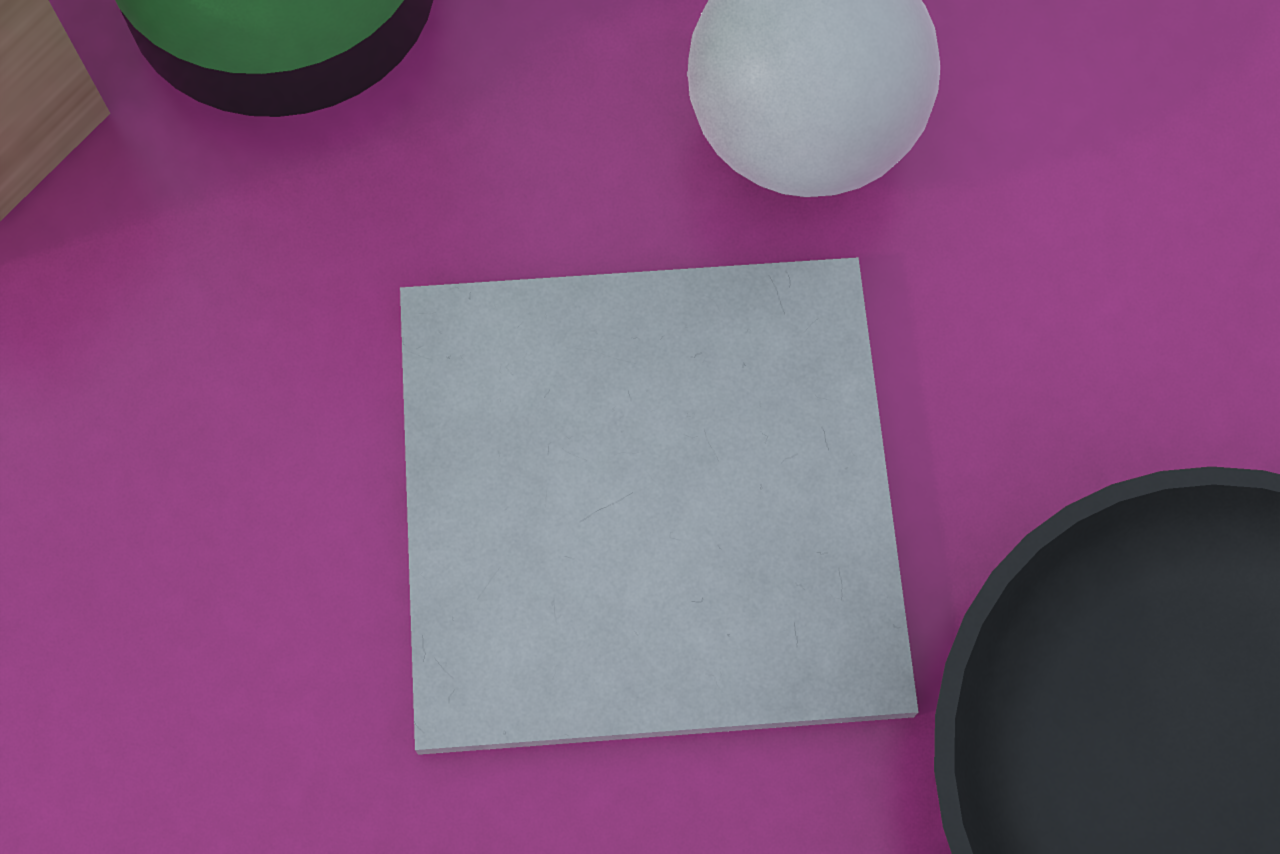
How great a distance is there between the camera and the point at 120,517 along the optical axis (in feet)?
0.945

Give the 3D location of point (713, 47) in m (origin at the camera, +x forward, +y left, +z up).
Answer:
(0.281, -0.012, 0.062)

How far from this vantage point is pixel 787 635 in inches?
10.93

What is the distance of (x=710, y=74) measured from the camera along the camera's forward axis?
0.283 m

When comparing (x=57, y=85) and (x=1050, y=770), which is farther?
(x=57, y=85)

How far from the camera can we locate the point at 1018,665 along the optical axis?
27.2 centimetres

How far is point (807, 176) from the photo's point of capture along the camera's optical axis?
285 mm

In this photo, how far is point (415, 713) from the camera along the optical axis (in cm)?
27.3

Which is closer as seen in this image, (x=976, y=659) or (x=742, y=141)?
(x=976, y=659)

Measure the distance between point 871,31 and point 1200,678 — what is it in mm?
116

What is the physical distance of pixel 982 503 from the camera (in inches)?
11.43

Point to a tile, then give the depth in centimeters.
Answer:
(648,507), 28.5 centimeters

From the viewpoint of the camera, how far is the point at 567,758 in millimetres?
275

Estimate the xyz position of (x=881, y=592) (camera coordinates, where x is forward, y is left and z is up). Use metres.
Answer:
(0.280, -0.039, -0.027)

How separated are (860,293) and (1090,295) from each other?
42 millimetres

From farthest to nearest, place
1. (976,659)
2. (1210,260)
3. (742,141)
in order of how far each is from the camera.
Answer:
(1210,260), (742,141), (976,659)

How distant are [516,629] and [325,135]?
100 millimetres

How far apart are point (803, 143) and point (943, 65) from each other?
0.179 ft
